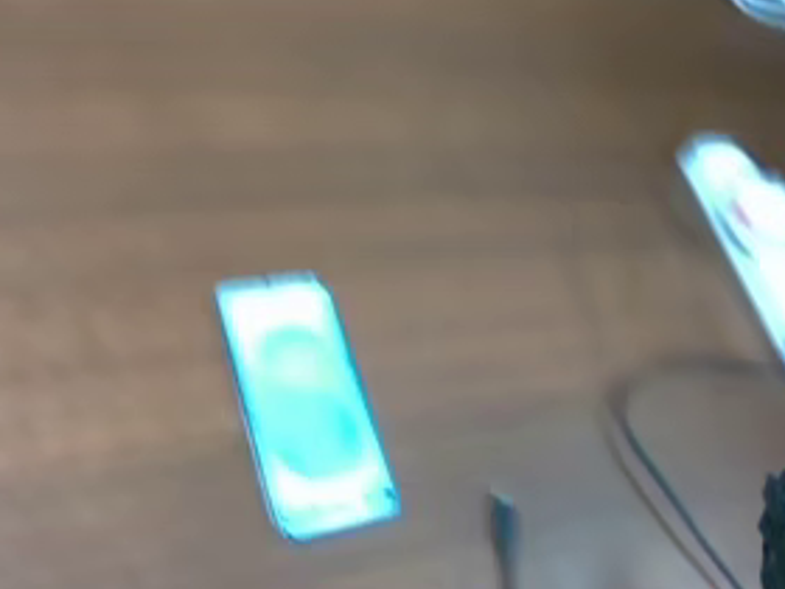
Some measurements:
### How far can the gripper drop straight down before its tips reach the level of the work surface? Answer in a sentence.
The fingertips are 15.1 inches off the work surface.

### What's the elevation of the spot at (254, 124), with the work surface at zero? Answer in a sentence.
Relative to the work surface, the height of the spot at (254, 124) is 0.0 inches.

